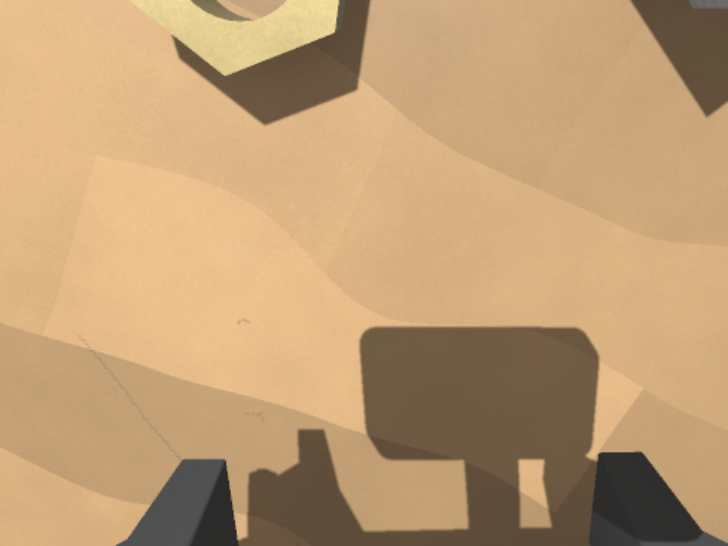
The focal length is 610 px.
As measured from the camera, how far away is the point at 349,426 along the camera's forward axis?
0.563 feet

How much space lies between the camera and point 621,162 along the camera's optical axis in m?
0.140

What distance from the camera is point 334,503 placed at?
0.600 ft

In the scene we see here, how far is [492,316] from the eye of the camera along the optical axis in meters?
0.157

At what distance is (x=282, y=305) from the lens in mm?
157

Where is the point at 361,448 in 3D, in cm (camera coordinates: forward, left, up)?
(17.5, 0.1, -5.0)

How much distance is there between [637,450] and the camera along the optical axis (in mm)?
173

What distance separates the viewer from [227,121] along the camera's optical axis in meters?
0.139

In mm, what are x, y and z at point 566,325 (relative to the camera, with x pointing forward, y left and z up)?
(157, -53, -14)

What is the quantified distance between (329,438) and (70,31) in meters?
0.118

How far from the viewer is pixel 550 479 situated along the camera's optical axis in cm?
17.8

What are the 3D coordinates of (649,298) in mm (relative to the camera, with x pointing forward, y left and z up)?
(154, -73, -7)

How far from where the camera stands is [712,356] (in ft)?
0.525

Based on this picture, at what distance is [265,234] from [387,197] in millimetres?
31
